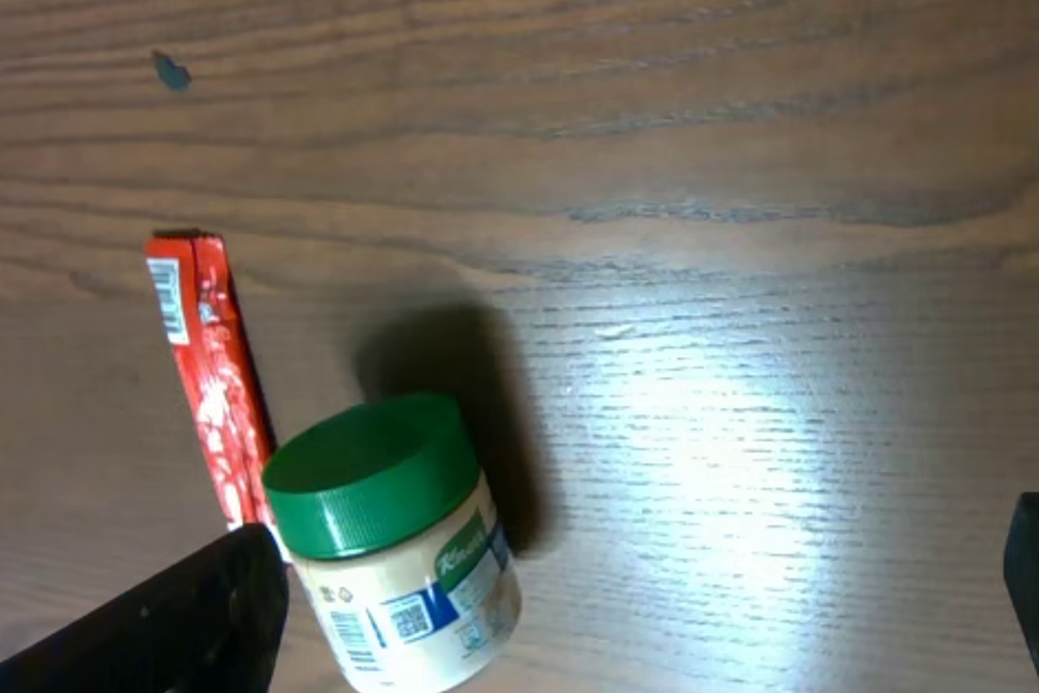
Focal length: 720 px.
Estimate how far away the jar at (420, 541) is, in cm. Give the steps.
Actual size: about 6.2 cm
Opposite edges: (302, 586), (494, 514)
Size in pixels = sqrt((494 - 302)^2 + (586 - 514)^2) = 205 px
Distance = focal length * actual size / size in pixels = 720 * 6.2 / 205 = 21.8 cm
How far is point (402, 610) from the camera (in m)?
0.22
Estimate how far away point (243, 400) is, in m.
0.28
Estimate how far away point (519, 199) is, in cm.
22.7
